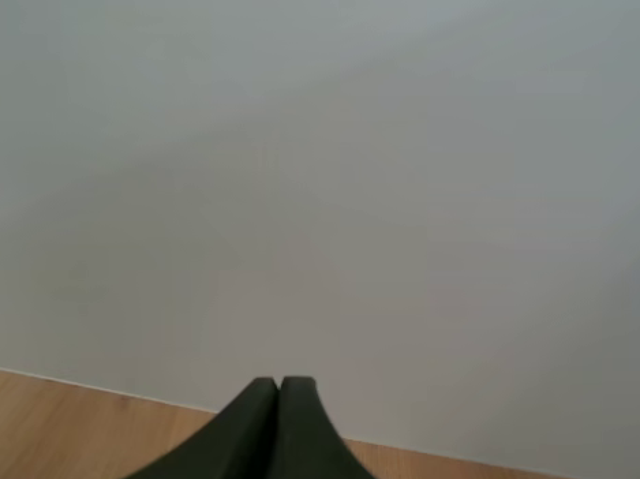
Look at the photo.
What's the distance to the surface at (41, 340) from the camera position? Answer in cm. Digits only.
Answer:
46.8
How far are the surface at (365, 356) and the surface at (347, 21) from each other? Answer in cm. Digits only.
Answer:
27.6
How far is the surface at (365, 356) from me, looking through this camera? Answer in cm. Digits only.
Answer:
46.9
